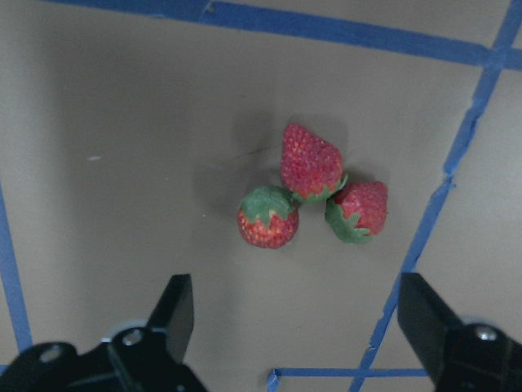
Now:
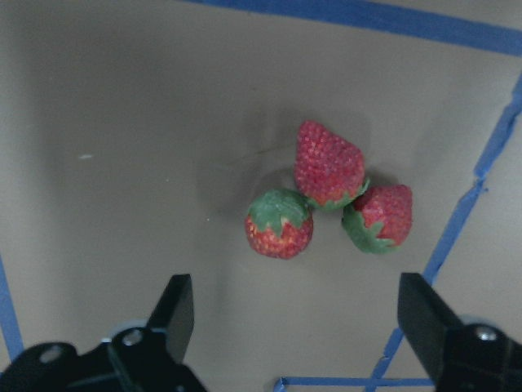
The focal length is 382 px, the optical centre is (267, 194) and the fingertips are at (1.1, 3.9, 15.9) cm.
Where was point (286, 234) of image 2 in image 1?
[273, 225]
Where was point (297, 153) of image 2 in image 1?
[282, 153]
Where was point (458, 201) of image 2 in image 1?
[431, 196]
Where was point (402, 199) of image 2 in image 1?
[377, 193]
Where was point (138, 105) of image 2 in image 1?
[140, 112]
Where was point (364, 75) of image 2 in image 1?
[340, 84]
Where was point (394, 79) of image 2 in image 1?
[367, 87]
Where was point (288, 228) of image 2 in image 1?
[275, 219]
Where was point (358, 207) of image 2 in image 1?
[338, 201]
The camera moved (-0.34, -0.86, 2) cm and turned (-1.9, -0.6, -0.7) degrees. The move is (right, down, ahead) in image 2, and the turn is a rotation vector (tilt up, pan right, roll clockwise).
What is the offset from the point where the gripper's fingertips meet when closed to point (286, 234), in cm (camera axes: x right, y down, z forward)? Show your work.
Match in image 1: (273, 225)
Lens distortion: small
Corrected for the turn = (273, 225) rotated by (1.9, 0.6, 0.7) degrees = (277, 212)
Disparity in y = 212 - 234 = -22 px
Pixels from centre = 212 - 194 = 18 px
Depth = (focal length × move down - pixels from centre × move ahead) / disparity = (382 × (-0.86) - 18 × 2) / (-22) = (-328.52 - 36) / (-22) = -364.52 / (-22) = 16.6 cm
Right of the camera = (x - centre x) × depth / focal length = (286 - 267) × 16.6 / 382 = 0.8 cm
Down from the camera = (y - centre y) × depth / focal length = (234 - 194) × 16.6 / 382 = 1.7 cm
From the fingertips = (right, down, depth) - fingertips = (0.8, 1.7, 16.6) - (1.1, 3.9, 15.9) = (-0.3, -2.2, 0.7) cm
Between the fingers? no
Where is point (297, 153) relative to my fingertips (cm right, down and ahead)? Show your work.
Match in image 1: (282, 153)
Lens distortion: small
Corrected for the turn = (282, 153) rotated by (1.9, 0.6, 0.7) degrees = (287, 140)
Disparity in y = 140 - 153 = -13 px
Pixels from centre = 140 - 194 = -54 px
Depth = (focal length × move down - pixels from centre × move ahead) / disparity = (382 × (-0.86) - (-54) × 2) / (-13) = (-328.52 - (-108)) / (-13) = -220.52 / (-13) = 17.0 cm
Right of the camera = (x - centre x) × depth / focal length = (297 - 267) × 17.0 / 382 = 1.3 cm
Down from the camera = (y - centre y) × depth / focal length = (153 - 194) × 17.0 / 382 = -1.8 cm
From the fingertips = (right, down, depth) - fingertips = (1.3, -1.8, 17.0) - (1.1, 3.9, 15.9) = (0.2, -5.7, 1.1) cm
Between the fingers? no
